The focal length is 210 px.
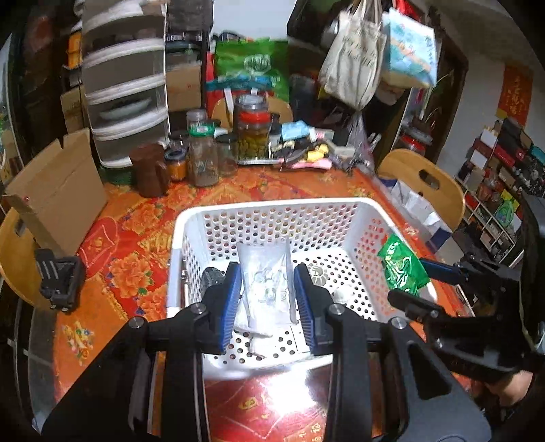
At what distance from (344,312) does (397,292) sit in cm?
10.6

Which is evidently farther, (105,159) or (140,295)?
(105,159)

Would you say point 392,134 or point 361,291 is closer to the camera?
point 361,291

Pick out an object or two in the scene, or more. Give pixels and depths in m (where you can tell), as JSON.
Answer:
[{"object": "clear plastic pouch", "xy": [266, 282]}, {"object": "white perforated basket", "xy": [273, 206], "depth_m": 0.296}, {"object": "brown jug", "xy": [150, 170], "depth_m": 0.420}, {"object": "cardboard box", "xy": [58, 190]}]

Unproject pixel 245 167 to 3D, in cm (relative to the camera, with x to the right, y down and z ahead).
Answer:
(-6.3, -13.6, 59.8)

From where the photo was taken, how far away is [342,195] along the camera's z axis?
1.788ft

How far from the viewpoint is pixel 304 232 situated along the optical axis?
344mm

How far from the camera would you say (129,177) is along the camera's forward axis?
48.3 cm

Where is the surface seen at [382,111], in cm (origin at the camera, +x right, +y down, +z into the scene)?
(59.6, -53.9, 87.3)

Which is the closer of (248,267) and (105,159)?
(248,267)

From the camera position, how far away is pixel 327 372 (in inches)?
9.06

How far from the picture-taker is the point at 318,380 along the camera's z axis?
0.22 meters

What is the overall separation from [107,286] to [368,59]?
1.02m

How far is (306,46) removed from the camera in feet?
3.23

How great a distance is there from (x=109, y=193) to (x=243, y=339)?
0.51 metres

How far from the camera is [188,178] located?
531mm

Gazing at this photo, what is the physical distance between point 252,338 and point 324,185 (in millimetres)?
443

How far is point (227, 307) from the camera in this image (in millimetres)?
84
